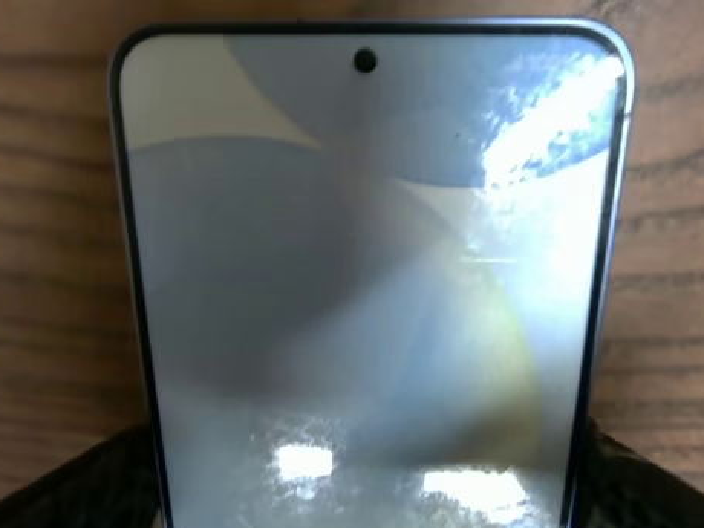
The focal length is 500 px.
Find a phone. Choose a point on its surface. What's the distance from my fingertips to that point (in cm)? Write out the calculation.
Where the fingertips would meet: at (366, 452), depth: about 9.5 cm
Phone: at (372, 162), depth: about 7.2 cm
Forward = object depth - fingertip depth = 7.2 - 9.5 = -2.3 cm
Right of the fingertips: about 0.1 cm
Down from the fingertips: about -5.0 cm
Straight-line distance = sqrt(forward^2 + right^2 + down^2) = sqrt((-2.3)^2 + 0.1^2 + (-5.0)^2) = 5.5 cm
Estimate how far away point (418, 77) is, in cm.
6.9
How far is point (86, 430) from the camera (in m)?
0.10
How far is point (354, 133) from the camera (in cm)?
7.1
